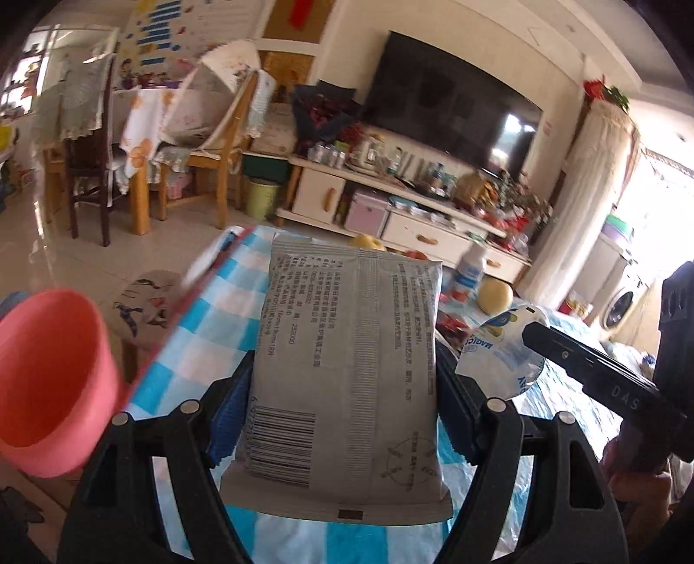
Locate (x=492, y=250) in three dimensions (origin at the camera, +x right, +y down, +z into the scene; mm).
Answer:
(1000, -223, 1569)

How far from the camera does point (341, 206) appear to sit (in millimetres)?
1523

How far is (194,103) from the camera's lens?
962 millimetres

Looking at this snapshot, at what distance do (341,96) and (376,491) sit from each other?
68.58 inches

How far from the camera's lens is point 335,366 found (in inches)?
3.81

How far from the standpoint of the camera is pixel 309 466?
7.7cm

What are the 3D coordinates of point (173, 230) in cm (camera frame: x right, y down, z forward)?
(-93.6, -29.2, 123.5)

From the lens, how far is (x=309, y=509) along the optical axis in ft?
0.218

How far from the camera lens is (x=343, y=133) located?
1.440 meters

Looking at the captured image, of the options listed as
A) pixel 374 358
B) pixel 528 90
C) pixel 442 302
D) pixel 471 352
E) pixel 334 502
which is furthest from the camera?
pixel 528 90

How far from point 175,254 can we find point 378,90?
1473 millimetres

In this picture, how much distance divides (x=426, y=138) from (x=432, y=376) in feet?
5.738

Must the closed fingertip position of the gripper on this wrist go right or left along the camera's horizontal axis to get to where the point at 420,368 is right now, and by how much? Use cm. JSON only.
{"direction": "right", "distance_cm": 3.0}

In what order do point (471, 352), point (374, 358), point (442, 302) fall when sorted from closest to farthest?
point (374, 358) < point (471, 352) < point (442, 302)

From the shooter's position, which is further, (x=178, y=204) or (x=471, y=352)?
(x=178, y=204)

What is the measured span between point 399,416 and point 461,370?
0.091 metres

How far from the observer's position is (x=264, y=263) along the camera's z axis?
43.3 cm

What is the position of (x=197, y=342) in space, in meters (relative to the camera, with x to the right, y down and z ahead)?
(-0.164, 0.066, 0.262)

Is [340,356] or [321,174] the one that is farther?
[321,174]

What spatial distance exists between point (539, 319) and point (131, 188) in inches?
60.22

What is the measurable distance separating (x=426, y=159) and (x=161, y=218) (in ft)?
5.669

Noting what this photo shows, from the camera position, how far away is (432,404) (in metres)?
0.088

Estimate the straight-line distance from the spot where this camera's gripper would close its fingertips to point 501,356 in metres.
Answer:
0.113

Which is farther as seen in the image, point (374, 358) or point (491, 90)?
point (491, 90)

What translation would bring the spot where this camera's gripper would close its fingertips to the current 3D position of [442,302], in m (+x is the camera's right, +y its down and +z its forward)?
(0.197, 0.002, 0.372)

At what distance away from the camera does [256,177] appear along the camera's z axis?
4.850 ft

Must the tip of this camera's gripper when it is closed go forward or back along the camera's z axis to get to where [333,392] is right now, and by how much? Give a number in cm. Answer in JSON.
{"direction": "back", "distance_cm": 3.9}
